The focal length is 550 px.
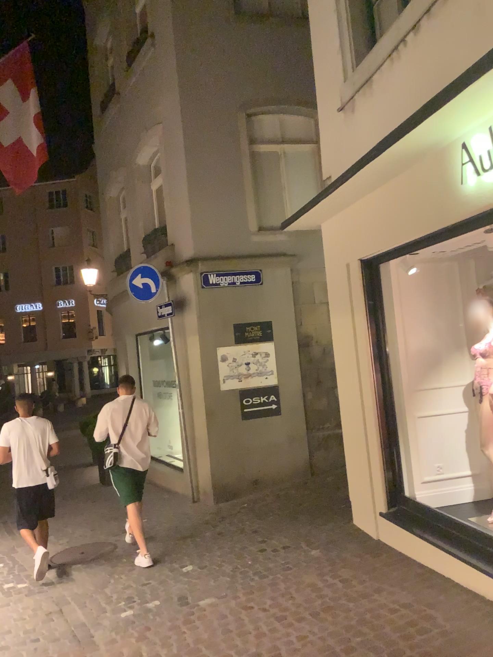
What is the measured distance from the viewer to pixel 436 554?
398cm

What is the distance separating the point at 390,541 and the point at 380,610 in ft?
3.54

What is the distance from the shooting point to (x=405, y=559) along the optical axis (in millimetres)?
4289

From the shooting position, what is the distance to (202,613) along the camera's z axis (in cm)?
389

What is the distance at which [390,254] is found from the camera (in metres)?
4.23

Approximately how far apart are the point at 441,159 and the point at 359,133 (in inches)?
52.6

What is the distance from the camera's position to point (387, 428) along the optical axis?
4.92 metres

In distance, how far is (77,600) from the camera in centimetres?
438

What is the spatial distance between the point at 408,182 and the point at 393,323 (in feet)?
4.70

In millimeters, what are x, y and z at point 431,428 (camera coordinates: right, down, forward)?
(1643, 948, 4828)

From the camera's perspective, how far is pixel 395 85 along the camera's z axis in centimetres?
406

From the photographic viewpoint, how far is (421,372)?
15.9 feet

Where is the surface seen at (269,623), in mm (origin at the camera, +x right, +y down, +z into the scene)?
(160, 1999, 3611)

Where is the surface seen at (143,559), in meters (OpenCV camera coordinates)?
(-0.93, 2.18, 4.99)

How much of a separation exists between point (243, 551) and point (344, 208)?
3211mm

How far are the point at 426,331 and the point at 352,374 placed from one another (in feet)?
2.50

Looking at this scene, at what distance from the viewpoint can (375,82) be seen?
4.39 meters
